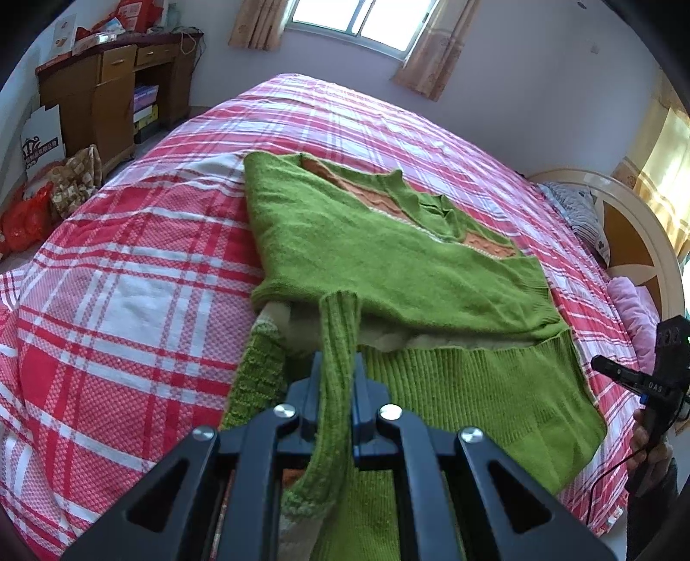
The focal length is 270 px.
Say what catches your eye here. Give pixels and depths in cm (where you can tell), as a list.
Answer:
- strip (339, 327): 10.5 cm
- round headboard (625, 225)
- green knit sweater (387, 266): 18.7 cm
- wooden desk (108, 86)
- red plaid bed (129, 258): 13.5 cm

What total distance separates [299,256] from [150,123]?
194.0 centimetres

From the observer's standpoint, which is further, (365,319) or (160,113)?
(160,113)

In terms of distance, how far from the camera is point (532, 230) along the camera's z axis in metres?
0.52

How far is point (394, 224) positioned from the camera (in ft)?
0.78

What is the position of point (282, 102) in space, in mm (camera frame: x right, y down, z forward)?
(-117, -408, 449)

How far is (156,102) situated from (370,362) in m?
2.03

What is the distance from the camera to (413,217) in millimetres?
287

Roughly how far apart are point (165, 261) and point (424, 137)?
77.4 centimetres

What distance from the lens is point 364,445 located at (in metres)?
0.07

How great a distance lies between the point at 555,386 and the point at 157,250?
0.36 metres

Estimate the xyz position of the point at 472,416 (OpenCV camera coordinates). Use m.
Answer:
(0.091, 0.082, 0.147)

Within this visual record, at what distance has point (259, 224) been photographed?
0.16 m

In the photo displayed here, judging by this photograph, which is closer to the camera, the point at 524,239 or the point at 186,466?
the point at 186,466

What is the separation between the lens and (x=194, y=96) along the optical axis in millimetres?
1429

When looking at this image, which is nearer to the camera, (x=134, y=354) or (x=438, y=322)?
(x=134, y=354)

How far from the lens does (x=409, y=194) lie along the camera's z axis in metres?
0.30

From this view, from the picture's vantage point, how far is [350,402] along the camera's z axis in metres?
0.09
